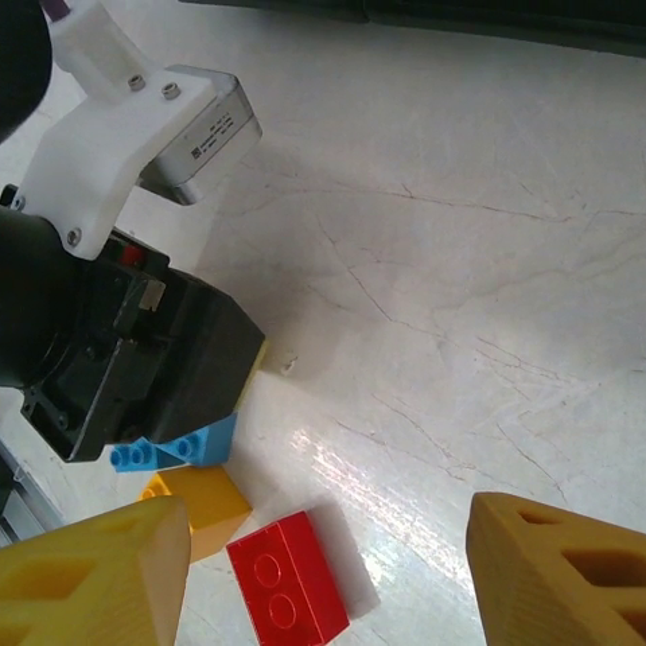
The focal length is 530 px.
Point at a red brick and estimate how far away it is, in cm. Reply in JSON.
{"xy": [288, 582], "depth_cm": 20.7}
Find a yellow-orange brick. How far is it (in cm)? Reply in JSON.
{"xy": [198, 506], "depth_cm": 22.7}
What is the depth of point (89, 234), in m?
0.155
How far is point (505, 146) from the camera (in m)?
0.198
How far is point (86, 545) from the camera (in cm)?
7.2
